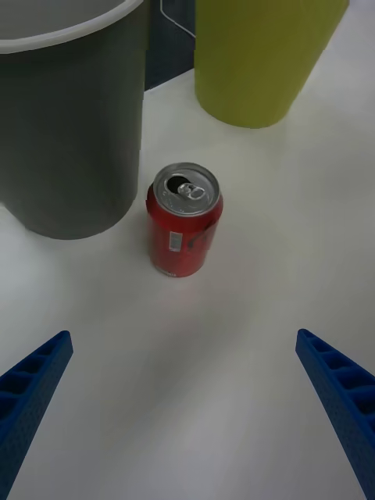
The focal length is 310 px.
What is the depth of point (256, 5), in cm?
30.9
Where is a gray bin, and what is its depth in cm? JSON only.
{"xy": [70, 115], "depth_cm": 19.6}
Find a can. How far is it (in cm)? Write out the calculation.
Location: (183, 211)
Opposite edges: (147, 208), (214, 230)
Size in pixels = √((214 - 147)² + (230 - 208)²) = 71 px
True size ≈ 6.0 cm
Depth = focal length × true size / size in pixels = 310 × 6.0 / 71 = 26.2 cm
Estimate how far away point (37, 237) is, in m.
0.344
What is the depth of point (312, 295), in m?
0.348
